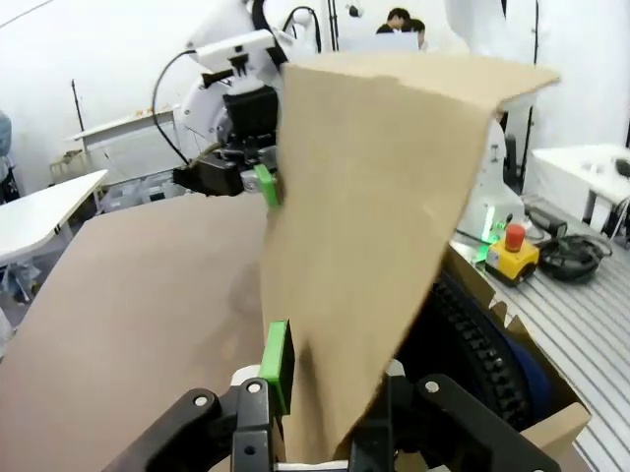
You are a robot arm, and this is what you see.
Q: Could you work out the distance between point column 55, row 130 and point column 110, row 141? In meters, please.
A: That's roughly 0.724 meters.
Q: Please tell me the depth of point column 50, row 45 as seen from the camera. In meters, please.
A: About 2.592 meters from the camera.
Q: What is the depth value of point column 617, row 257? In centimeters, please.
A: It's about 60.3 centimeters away.
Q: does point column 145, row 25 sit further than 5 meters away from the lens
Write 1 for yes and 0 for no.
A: 0
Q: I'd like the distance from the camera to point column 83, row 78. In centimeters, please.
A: That's 292.3 centimeters.
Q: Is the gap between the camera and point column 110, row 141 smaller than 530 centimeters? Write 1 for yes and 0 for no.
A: 1
